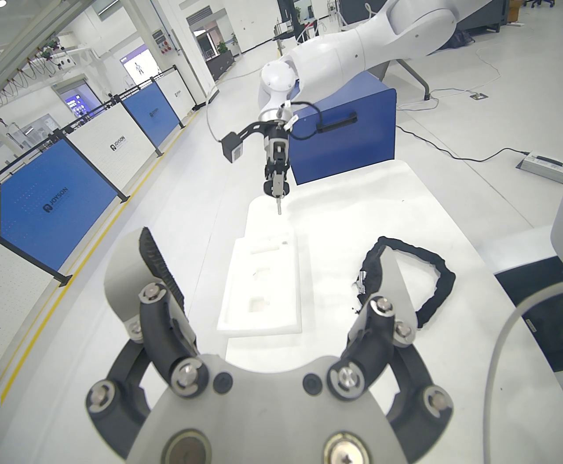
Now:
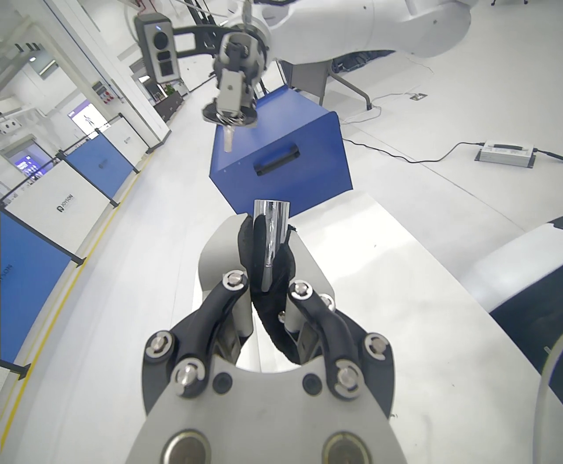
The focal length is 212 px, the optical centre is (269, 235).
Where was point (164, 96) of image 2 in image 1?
[215, 54]
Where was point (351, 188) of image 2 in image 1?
[392, 158]
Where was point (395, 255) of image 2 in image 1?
[417, 209]
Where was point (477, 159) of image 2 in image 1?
[518, 166]
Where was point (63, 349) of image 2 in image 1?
[104, 267]
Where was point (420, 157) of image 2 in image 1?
[464, 155]
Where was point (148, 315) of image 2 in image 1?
[184, 250]
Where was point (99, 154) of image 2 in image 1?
[151, 102]
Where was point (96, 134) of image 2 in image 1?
[149, 82]
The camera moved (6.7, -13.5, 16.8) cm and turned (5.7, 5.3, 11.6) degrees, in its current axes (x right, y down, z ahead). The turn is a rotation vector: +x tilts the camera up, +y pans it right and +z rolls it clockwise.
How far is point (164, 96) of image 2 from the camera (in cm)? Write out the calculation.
Match in image 1: (215, 54)
Lens distortion: too large to triangulate
Depth by eye ≈ 606.3 cm
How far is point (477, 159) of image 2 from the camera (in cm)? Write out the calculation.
Match in image 1: (518, 166)
Lens distortion: too large to triangulate
Depth by eye ≈ 123.6 cm
